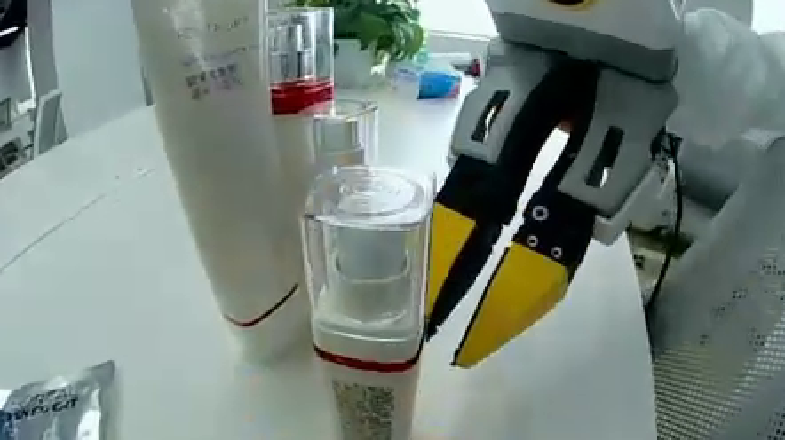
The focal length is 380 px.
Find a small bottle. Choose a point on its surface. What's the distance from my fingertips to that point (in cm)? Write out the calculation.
Where the fingertips would meet: at (391, 421), depth: about 12.4 cm
Small bottle: at (368, 213), depth: about 6.9 cm
Forward = object depth - fingertip depth = 6.9 - 12.4 = -5.5 cm
Right of the fingertips: about -0.3 cm
Down from the fingertips: about -6.2 cm
Total distance = sqrt(forward^2 + right^2 + down^2) = sqrt((-5.5)^2 + (-0.3)^2 + (-6.2)^2) = 8.3 cm
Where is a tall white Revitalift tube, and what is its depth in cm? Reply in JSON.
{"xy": [199, 11], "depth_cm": 8.8}
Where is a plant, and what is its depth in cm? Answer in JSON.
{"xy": [377, 15], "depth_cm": 72.8}
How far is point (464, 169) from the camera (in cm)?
13.9
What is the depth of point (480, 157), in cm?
13.7
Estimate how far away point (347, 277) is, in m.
0.074
